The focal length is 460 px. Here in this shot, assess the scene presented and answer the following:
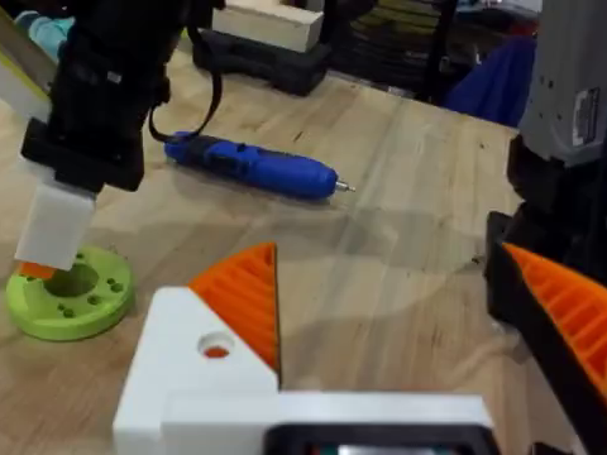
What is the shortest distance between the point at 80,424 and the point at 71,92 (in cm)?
19.7

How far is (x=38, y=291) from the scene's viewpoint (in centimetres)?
32.6

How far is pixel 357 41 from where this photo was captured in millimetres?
1679

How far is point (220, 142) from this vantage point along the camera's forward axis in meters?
0.543

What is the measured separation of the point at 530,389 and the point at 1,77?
1.378 feet

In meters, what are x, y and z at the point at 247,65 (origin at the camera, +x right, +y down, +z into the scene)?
(-0.104, -0.298, 0.842)

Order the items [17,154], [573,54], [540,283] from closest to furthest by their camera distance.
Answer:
[540,283]
[573,54]
[17,154]

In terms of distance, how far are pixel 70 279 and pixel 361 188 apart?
14.32 inches

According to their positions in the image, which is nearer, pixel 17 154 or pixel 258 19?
pixel 17 154

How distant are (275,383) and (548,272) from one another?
10.0 cm

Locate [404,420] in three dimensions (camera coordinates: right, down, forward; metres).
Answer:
(0.018, 0.035, 0.083)

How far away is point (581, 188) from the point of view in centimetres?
40.3

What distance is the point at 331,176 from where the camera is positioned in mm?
528

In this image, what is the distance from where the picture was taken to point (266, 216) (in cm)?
50.0

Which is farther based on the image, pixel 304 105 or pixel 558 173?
pixel 304 105

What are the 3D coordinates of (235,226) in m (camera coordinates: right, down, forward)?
(-0.070, -0.001, 0.473)

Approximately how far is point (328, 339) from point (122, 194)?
0.271m

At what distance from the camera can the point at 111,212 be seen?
45.1 centimetres

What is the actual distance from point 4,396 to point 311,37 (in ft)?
2.510

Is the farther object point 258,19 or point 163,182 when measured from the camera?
point 258,19

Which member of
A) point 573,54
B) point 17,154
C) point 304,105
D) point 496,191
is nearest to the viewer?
point 573,54

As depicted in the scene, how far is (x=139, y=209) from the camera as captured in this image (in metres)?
0.465

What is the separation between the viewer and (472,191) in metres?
0.647
